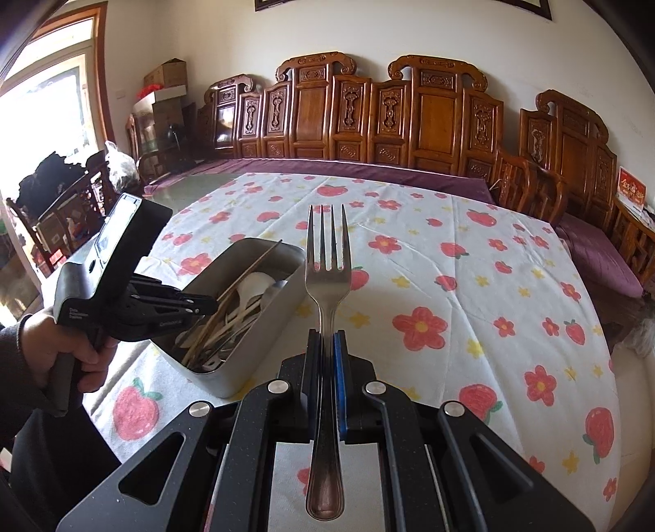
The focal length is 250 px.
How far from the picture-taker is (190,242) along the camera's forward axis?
47.4cm

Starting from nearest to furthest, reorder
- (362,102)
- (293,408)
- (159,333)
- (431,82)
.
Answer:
1. (293,408)
2. (159,333)
3. (431,82)
4. (362,102)

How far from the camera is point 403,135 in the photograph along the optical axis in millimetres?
1102

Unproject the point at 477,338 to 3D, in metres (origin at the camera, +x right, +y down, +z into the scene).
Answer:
(0.188, 0.077, 0.265)

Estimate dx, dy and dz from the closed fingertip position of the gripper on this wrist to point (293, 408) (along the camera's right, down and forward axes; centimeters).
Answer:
(-1.2, 0.6, -5.6)

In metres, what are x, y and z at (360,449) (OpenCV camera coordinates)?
(0.031, 0.155, 0.185)

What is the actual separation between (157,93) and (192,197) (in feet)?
4.863

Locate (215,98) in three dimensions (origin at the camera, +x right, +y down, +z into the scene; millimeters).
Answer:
(-837, -1346, 1424)

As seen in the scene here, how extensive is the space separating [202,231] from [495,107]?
1.367 metres

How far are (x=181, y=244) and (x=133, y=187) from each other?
1.565 meters

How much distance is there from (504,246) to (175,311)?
0.546 metres

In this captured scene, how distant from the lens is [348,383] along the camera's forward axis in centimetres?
8.2

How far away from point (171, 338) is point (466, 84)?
4.844ft

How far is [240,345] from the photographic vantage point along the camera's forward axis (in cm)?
21.9

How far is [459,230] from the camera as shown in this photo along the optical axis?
0.459 m

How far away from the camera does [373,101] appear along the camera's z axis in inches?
42.57

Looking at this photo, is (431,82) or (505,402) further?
(431,82)

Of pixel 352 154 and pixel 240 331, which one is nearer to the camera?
pixel 240 331

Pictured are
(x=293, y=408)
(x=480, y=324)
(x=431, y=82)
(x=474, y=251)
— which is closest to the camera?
(x=293, y=408)

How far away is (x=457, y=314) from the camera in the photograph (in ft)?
0.974

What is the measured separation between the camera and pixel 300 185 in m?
0.675

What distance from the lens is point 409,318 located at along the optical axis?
11.87 inches

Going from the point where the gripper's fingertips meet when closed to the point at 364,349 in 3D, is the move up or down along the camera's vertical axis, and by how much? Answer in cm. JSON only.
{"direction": "down", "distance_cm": 4.5}

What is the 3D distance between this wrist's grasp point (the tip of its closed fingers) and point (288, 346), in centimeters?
16.3

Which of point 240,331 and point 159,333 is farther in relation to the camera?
point 240,331

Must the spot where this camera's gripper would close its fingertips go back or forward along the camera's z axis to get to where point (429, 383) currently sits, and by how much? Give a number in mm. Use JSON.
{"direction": "forward", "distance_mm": 102}

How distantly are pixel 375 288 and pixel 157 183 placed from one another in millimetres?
1649
